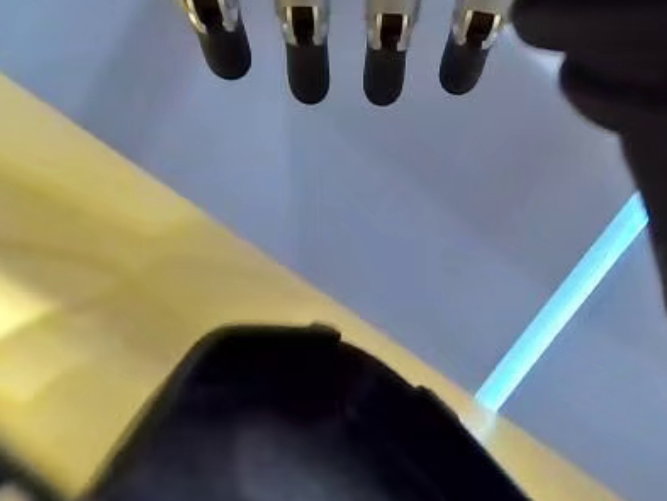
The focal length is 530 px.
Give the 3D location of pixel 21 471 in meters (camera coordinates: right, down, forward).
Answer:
(-0.074, 0.052, 0.129)

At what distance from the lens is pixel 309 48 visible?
19.2 cm

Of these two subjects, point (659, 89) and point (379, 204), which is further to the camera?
point (379, 204)

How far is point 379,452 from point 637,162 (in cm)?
8.8

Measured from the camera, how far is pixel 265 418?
0.398 feet

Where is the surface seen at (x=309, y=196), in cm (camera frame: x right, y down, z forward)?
(-2.6, -6.1, 59.2)

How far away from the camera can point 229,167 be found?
0.593 m

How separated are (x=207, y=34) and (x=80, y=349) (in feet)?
0.347

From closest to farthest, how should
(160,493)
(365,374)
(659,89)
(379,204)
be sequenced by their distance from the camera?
(659,89) → (160,493) → (365,374) → (379,204)

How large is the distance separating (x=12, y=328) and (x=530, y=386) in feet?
1.909

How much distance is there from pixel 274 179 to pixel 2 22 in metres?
0.340

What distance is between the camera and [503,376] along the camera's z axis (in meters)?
0.621

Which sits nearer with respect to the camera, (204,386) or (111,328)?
(204,386)

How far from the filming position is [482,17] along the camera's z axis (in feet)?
0.591

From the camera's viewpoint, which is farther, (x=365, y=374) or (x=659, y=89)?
(x=365, y=374)

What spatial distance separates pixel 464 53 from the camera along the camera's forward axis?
0.195m

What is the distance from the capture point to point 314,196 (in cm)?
59.1

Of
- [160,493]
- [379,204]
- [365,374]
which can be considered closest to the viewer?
[160,493]

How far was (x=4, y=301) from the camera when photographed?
0.525 feet

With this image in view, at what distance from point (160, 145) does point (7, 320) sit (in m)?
0.472

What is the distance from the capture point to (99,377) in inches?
6.27

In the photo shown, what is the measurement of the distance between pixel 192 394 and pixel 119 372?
0.055 m

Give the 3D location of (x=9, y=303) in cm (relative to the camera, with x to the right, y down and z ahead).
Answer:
(-9.6, 1.6, 16.1)
